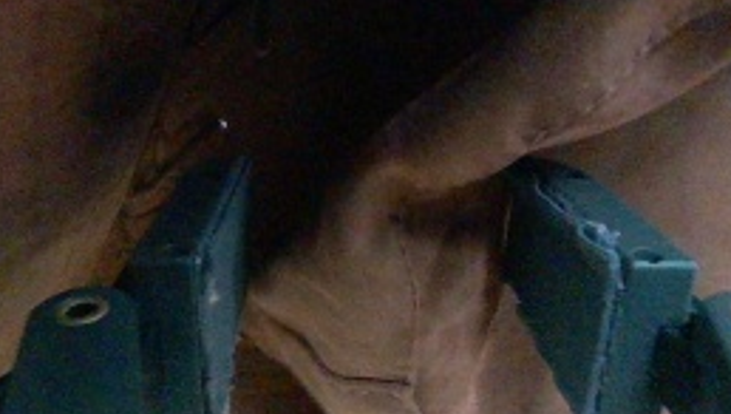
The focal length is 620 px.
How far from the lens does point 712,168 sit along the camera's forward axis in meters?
0.154

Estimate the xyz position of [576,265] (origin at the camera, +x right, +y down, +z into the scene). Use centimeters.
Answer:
(2.8, 0.8, 8.4)

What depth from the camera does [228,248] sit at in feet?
0.298

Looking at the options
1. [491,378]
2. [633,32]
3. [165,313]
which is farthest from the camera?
[491,378]

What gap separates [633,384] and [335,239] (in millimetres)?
47

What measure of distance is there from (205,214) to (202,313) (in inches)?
0.62

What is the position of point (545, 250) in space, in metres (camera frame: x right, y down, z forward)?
(0.026, 0.006, 0.092)

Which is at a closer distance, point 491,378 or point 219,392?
point 219,392

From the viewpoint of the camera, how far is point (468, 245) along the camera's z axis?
11.0 centimetres

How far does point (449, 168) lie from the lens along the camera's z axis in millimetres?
94

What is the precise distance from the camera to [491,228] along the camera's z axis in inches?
4.48

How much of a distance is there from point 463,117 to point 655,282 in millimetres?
33

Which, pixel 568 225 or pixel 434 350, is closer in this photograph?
pixel 568 225

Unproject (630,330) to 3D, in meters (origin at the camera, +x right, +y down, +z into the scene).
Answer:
(0.032, 0.015, 0.079)

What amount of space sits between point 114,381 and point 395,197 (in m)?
0.053

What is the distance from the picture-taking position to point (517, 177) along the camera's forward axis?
10.4 cm

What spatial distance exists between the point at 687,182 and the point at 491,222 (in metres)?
0.065

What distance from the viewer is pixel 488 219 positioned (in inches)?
4.44

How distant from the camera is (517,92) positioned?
0.088 meters

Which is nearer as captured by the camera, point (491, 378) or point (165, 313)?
point (165, 313)

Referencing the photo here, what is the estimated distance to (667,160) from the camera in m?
0.146

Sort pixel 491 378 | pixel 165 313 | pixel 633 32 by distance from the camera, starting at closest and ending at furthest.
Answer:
1. pixel 165 313
2. pixel 633 32
3. pixel 491 378
